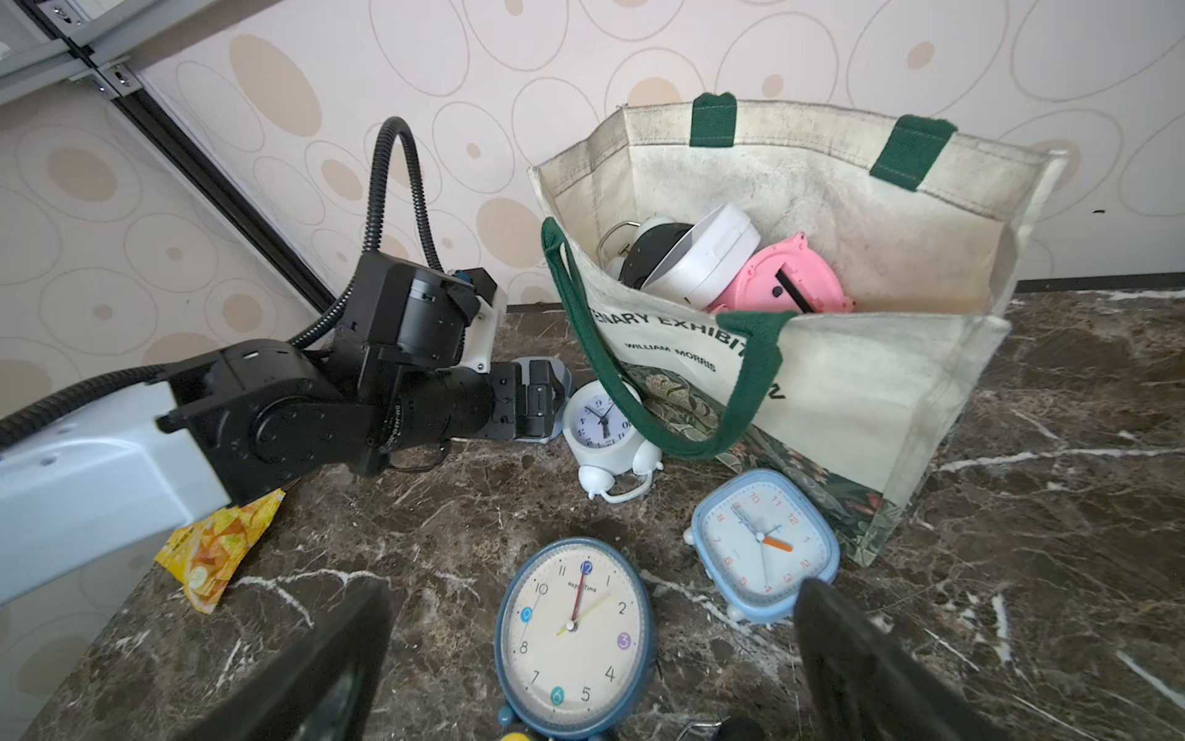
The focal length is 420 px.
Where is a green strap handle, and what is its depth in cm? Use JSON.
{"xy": [754, 346], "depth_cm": 19.8}
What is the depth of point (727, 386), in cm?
30.5
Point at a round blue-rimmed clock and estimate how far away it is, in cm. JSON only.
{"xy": [573, 634], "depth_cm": 31.5}
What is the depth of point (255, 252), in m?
0.687
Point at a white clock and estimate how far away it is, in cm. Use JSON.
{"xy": [698, 256], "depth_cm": 31.0}
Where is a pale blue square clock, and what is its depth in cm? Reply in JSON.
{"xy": [763, 544], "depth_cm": 31.4}
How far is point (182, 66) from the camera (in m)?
0.507
